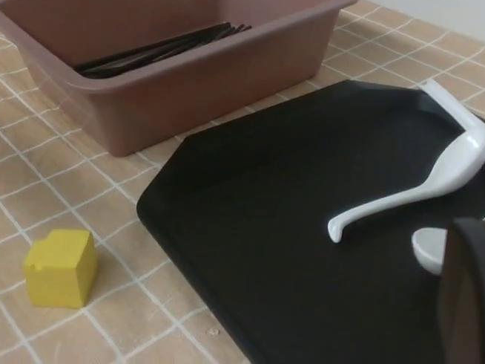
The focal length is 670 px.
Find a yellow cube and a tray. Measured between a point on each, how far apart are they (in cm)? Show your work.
Yellow cube: at (61, 267), depth ≈ 42.8 cm
Tray: at (268, 200), depth ≈ 52.4 cm
Gap across the image ≈ 14.1 cm
Depth gap = 52.4 - 42.8 = 9.6 cm
Straight-line distance = √(gap across the image² + depth gap²) = √(14.1² + 9.6²) = 17.1 cm
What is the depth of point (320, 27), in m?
0.641
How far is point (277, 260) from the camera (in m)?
0.469
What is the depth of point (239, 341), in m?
0.408
